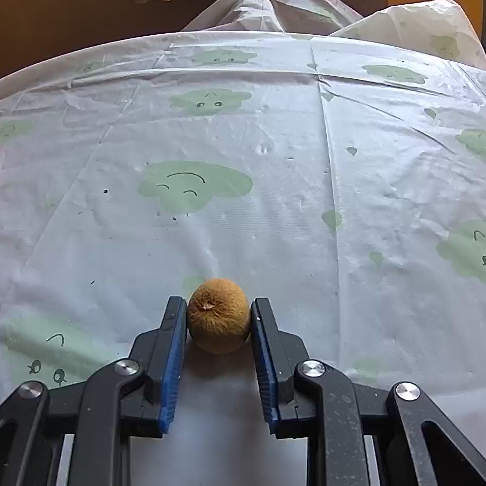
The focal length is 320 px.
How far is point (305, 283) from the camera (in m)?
0.135
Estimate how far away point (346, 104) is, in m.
0.224
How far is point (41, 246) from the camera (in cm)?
16.7
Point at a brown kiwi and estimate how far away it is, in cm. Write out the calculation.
Location: (218, 322)
Edges: (219, 278), (219, 355)
Span in the image = 355 - 278 = 77 px
Physical span ≈ 2.8 cm
Distance from the camera = focal length * physical span / span in the image = 320 * 2.8 / 77 = 11.6 cm
